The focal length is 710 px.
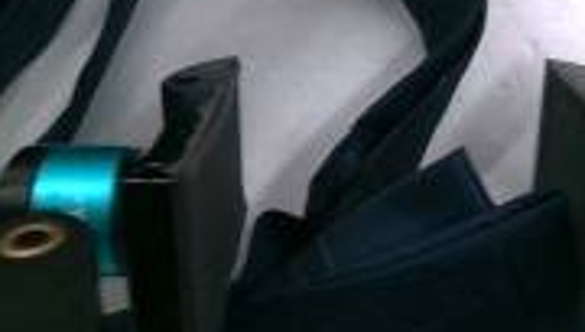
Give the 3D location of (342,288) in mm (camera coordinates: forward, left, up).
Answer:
(77, -5, -13)

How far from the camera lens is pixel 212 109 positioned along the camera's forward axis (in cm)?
8.0

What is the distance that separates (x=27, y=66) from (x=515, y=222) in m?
0.082

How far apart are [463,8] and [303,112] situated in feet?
0.114

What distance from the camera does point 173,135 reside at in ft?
0.246

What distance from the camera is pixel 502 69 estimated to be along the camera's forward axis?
4.33 inches

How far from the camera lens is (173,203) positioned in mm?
68

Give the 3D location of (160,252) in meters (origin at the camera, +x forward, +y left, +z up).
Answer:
(0.069, 0.012, -0.008)

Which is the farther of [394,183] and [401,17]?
[401,17]

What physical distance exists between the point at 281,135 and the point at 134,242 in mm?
48

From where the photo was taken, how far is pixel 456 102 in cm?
11.1

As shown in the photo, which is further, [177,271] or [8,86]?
[8,86]

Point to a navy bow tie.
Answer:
(398, 245)

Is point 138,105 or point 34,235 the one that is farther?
point 138,105

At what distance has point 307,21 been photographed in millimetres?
114

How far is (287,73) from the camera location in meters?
0.114

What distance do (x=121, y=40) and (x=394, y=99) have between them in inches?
2.07

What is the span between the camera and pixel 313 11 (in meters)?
0.114
